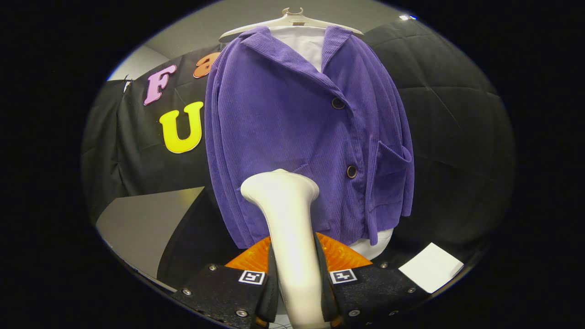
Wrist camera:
1. How long would a straight line from the surface at (299, 140) to the surface at (280, 255) be? [inches]
The distance separating the surface at (299, 140) and the surface at (280, 255) is roughly 6.9 inches.
2. What depth does the camera see the surface at (299, 140) at? [inches]
The surface at (299, 140) lies at roughly 8.6 inches from the camera.
3. Estimate the distance from the camera to the surface at (306, 163). [inches]
The camera's distance to the surface at (306, 163) comes out to 8.9 inches.
